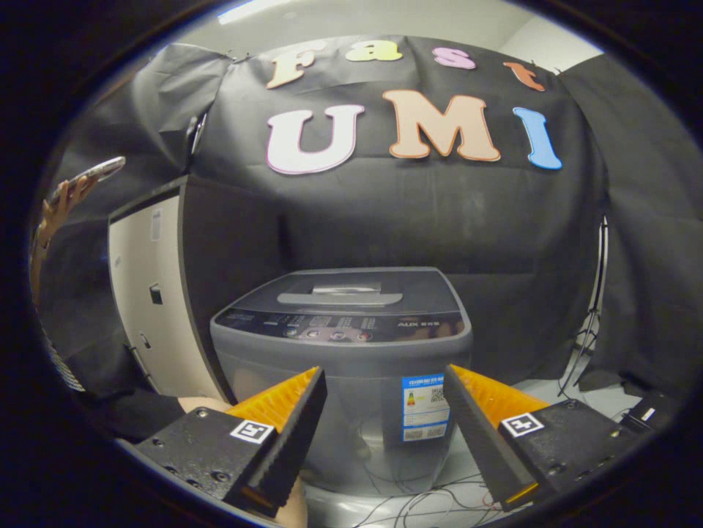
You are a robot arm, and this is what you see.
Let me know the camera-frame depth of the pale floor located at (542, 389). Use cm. 50.5
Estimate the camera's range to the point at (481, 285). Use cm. 46.6
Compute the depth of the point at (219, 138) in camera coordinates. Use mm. 493
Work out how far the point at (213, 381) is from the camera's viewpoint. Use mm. 274
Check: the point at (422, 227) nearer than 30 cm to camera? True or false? false
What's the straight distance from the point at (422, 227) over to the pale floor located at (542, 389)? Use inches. 29.7
